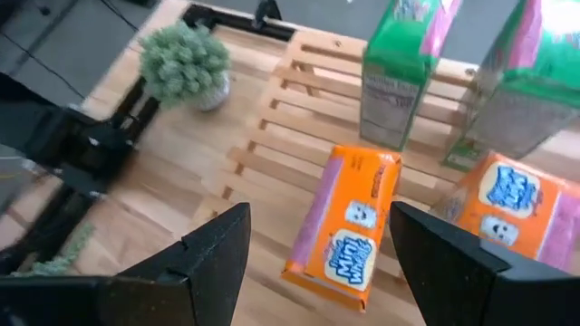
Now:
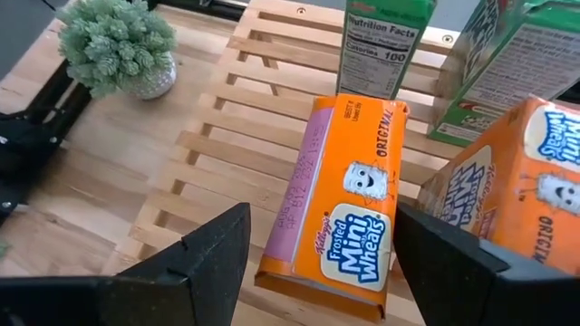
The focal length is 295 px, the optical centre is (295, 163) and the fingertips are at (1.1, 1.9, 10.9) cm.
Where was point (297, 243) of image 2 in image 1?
[310, 252]
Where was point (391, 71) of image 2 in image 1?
[402, 114]
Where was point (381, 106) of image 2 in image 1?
[378, 160]
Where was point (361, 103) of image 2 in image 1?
[363, 157]
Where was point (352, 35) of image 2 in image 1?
[369, 86]
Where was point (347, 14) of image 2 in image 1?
[363, 71]
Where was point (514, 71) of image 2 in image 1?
[502, 121]
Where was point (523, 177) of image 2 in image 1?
[473, 216]
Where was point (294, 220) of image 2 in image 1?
[310, 236]
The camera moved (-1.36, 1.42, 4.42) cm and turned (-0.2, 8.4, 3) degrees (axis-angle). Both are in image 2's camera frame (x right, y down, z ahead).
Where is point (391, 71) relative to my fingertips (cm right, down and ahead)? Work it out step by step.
Same point in image 1: (402, 114)
Lens distortion: small
Corrected for the turn = (402, 114) rotated by (0.2, -8.4, -3) degrees = (353, 111)
Parallax in y = 111 − 71 = 40 px
Pixels from centre = 111 − 163 = -52 px
Depth = (focal length × move down − pixels from centre × move ahead) ÷ parallax = (295 × 1.42 − (-52) × 4.42) ÷ 40 = (418.9 − (-229.84)) ÷ 40 = 648.74 ÷ 40 = 16.2 cm
Right of the camera = (x − centre x) × depth ÷ focal length = (391 − 295) × 16.2 ÷ 295 = 5.3 cm
Down from the camera = (y − centre y) × depth ÷ focal length = (71 − 163) × 16.2 ÷ 295 = -5.1 cm
Offset = (right, down, depth) − fingertips = (5.3, -5.1, 16.2) − (1.1, 1.9, 10.9) = (4.2, -7.0, 5.3) cm
Between the fingers? no
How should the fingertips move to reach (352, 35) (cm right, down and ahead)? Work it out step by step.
Same point in image 1: (369, 86)
Lens distortion: small
Corrected for the turn = (369, 86) rotated by (0.2, -8.4, -3) degrees = (320, 84)
Parallax in y = 84 − 35 = 49 px
Pixels from centre = 84 − 163 = -79 px
Depth = (focal length × move down − pixels from centre × move ahead) ÷ parallax = (295 × 1.42 − (-79) × 4.42) ÷ 49 = (418.9 − (-349.18)) ÷ 49 = 768.08 ÷ 49 = 15.7 cm
Right of the camera = (x − centre x) × depth ÷ focal length = (352 − 295) × 15.7 ÷ 295 = 3.0 cm
Down from the camera = (y − centre y) × depth ÷ focal length = (35 − 163) × 15.7 ÷ 295 = -6.8 cm
Offset = (right, down, depth) − fingertips = (3.0, -6.8, 15.7) − (1.1, 1.9, 10.9) = (1.9, -8.7, 4.8) cm
Between the fingers? no
